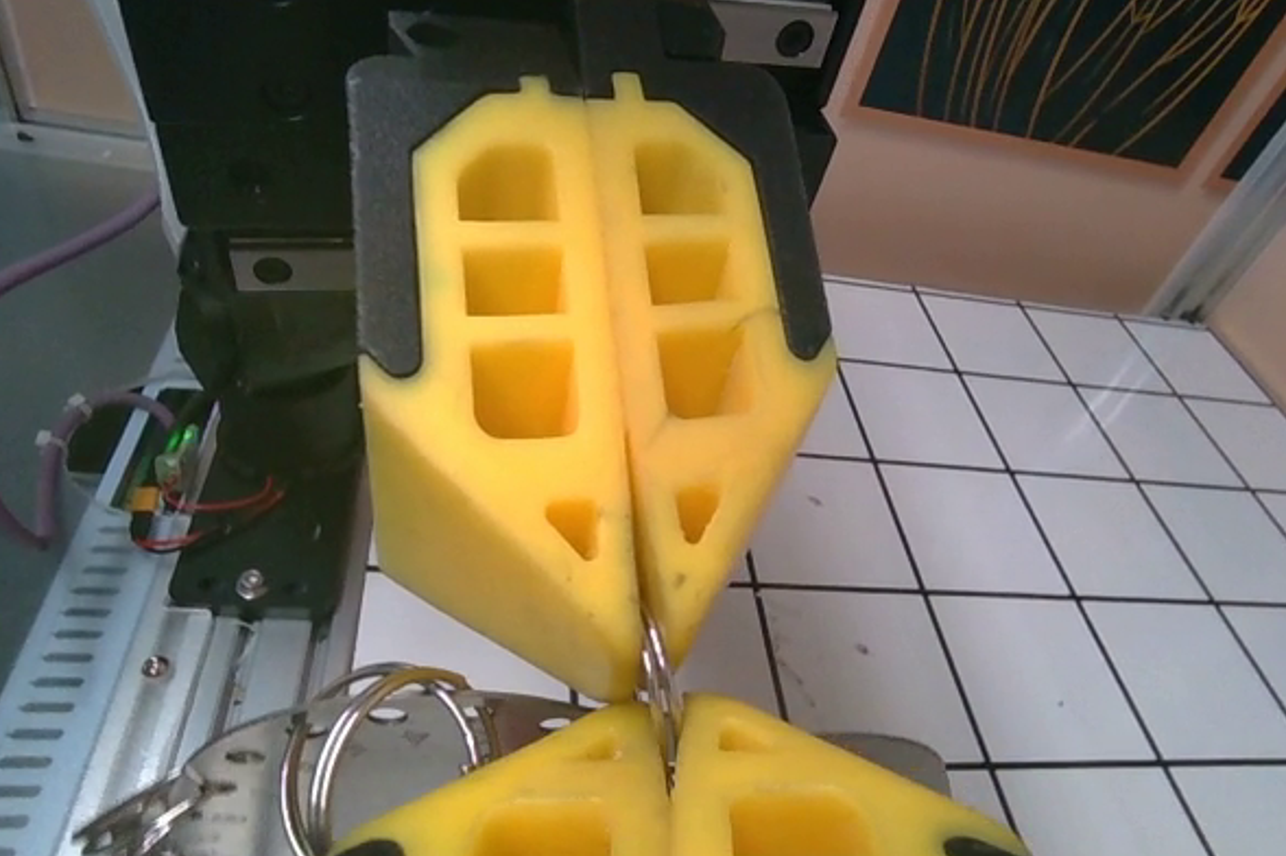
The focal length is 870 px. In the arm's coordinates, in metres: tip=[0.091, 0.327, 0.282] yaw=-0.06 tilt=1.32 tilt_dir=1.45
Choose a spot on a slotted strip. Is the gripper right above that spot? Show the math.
Slotted strip: at (60, 750)
Where the gripper would land: (666, 748)
Gap right in the image ≈ -0.171 m
Gap up in the image ≈ 0.117 m
Image right, in the arm's axes = (cos(yaw), sin(yaw)) = (cos(-0.06), sin(-0.06)) = (0.998, -0.060)
Image up, in the arm's axes = (-sin(yaw), cos(yaw)) = (0.060, 0.998)
Move = gap right × image right + gap up × image up = -0.171 × (0.998, -0.060) + 0.117 × (0.060, 0.998) = (-0.164, 0.127) m
New position = tip + move = (0.091, 0.327) + (-0.164, 0.127) = (-0.073, 0.454) m
Length of the move = √((-0.164)² + 0.127²) = 0.207 m
Lined up (within 0.02 m)? 0.207 ≥ 0.02, so no
